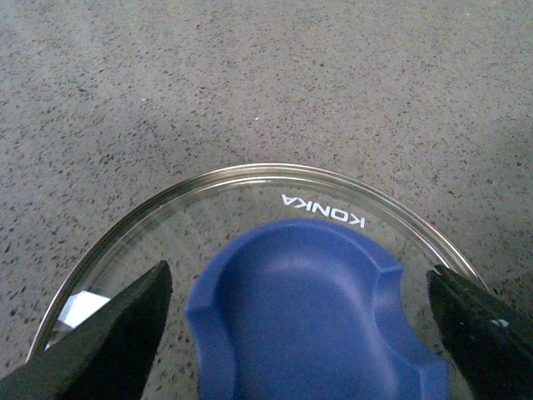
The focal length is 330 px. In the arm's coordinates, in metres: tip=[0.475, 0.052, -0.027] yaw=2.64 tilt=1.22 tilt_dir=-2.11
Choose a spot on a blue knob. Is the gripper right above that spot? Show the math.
Blue knob: pixel (308, 317)
Where the gripper would land: (295, 274)
Offset right in the picture ~ -0.001 m
Offset up in the picture ~ -0.017 m
Picture right, in the arm's axes = (cos(yaw), sin(yaw)) = (cos(2.64), sin(2.64)) = (-0.877, 0.481)
Picture up, in the arm's axes = (-sin(yaw), cos(yaw)) = (-0.481, -0.877)
Move = offset right * picture right + offset up * picture up = -0.001 * (-0.877, 0.481) + (-0.017) * (-0.481, -0.877) = (0.009, 0.014) m
Goal = tip + move = (0.475, 0.052) + (0.009, 0.014) = (0.484, 0.066) m
Distance to move = sqrt(0.009**2 + 0.014**2) = 0.017 m
Lined up (within 0.02 m)? 0.017 < 0.02, so yes
